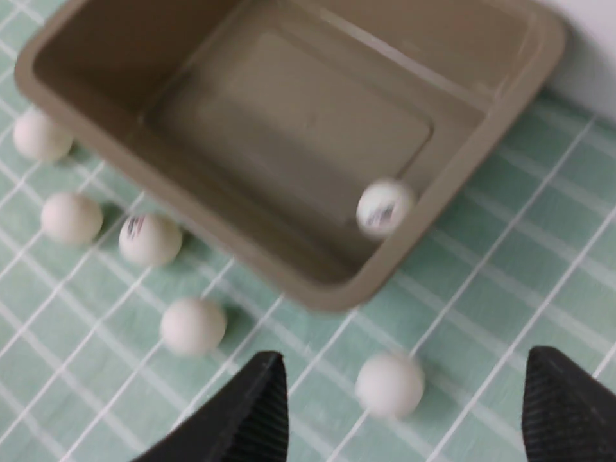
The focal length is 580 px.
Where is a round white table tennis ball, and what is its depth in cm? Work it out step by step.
Position in the image: (70, 213)
Opposite edges: (72, 192), (72, 244)
Apparent size = 244 - 192 = 52 px
True size ≈ 3.9 cm
Distance = focal length · true size / apparent size = 580 · 3.9 / 52 = 43.5 cm
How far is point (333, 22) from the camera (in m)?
0.462
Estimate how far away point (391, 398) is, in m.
0.333
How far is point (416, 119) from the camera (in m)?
0.426
